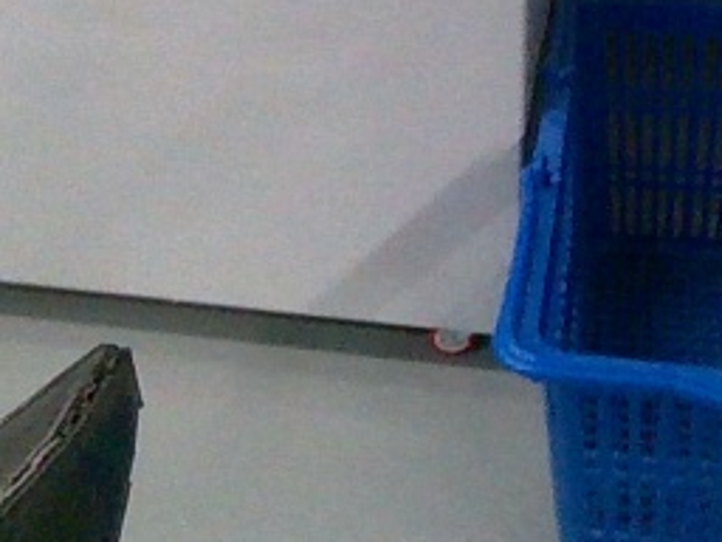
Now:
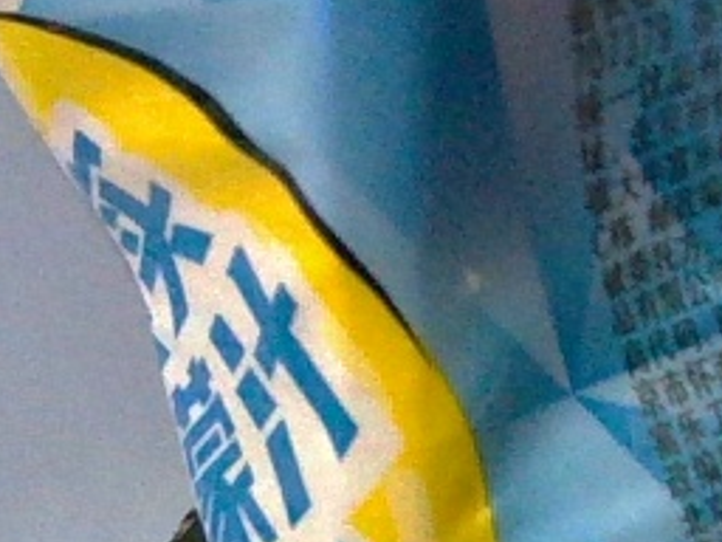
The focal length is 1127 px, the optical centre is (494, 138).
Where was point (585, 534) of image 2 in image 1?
out of view
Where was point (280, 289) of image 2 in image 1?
out of view
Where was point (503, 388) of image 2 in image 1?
out of view
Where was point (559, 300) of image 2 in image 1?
out of view
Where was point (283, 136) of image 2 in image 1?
out of view
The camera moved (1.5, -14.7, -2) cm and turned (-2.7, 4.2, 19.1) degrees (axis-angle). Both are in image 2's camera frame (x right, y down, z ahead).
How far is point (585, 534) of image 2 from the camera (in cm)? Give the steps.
Match in image 1: out of view, so can't triangulate
Depth by eye ≈ 6.1 cm
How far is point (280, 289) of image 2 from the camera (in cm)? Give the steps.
Match in image 1: out of view, so can't triangulate
Depth by eye ≈ 6.1 cm
